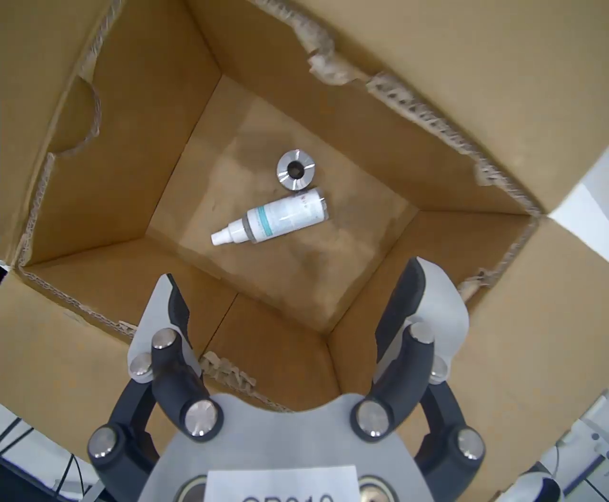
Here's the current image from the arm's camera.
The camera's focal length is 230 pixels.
How far back from the lens is the white spray bottle located at <276, 217> (cm)?
26.3 centimeters.
How far is the surface at <83, 184> from where the picture was taken (cm)?
17.2 centimeters.
what depth is the surface at <212, 120> at
Answer in cm.
27.0 centimeters.
